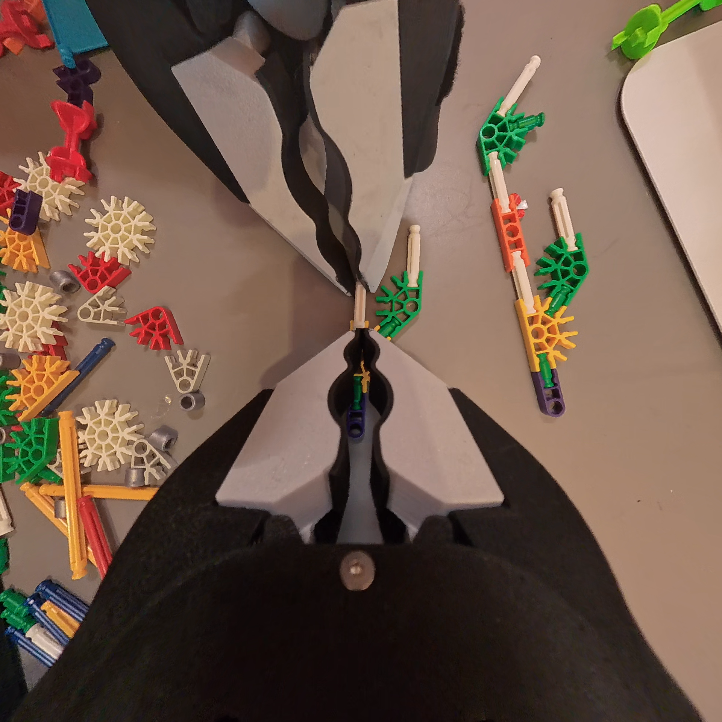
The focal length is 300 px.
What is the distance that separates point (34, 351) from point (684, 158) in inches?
13.98

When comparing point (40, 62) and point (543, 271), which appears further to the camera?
point (40, 62)

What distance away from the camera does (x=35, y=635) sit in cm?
16.1

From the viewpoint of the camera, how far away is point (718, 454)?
14.9cm

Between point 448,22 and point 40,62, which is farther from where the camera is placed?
point 40,62

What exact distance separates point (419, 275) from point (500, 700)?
151 mm

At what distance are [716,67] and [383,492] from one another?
263 millimetres

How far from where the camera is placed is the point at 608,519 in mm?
152

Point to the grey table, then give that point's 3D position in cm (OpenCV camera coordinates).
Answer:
(242, 312), at (-6.6, -2.7, 16.9)

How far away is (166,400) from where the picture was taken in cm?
16.8

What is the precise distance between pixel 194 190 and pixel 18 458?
0.172 m

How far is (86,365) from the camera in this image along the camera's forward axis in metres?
0.167

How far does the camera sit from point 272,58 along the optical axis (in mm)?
88

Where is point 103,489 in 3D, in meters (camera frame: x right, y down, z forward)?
(-0.138, 0.069, 0.163)

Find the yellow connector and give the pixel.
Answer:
(359, 325)

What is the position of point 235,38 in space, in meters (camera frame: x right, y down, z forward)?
(-0.037, -0.094, 0.089)

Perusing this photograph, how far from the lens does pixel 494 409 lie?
0.158m

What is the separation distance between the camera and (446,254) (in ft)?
0.535

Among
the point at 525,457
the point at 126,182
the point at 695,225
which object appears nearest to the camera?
the point at 525,457
